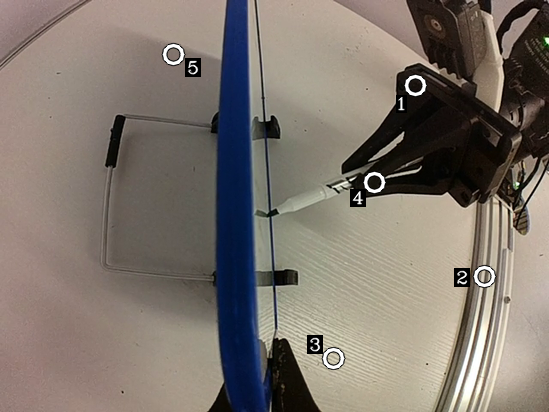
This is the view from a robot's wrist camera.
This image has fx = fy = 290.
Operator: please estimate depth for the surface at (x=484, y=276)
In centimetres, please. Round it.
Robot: approx. 32 cm
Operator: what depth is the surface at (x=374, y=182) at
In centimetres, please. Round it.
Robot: approx. 16 cm
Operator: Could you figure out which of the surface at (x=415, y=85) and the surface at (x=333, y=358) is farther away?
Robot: the surface at (x=333, y=358)
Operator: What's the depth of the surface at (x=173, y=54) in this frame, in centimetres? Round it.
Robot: approx. 33 cm
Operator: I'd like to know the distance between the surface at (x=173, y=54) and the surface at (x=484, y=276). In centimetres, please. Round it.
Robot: approx. 52 cm
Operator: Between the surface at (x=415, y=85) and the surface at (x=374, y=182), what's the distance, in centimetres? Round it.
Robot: approx. 8 cm
